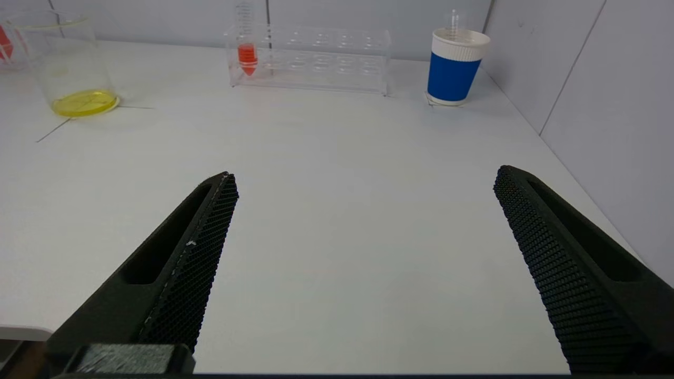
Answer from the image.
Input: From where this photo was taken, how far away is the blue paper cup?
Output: ~0.45 meters
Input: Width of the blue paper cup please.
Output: ~0.06 meters
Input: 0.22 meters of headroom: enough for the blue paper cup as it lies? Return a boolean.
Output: true
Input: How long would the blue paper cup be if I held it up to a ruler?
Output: ~0.11 meters
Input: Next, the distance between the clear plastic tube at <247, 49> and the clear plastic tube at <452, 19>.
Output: ~0.38 meters
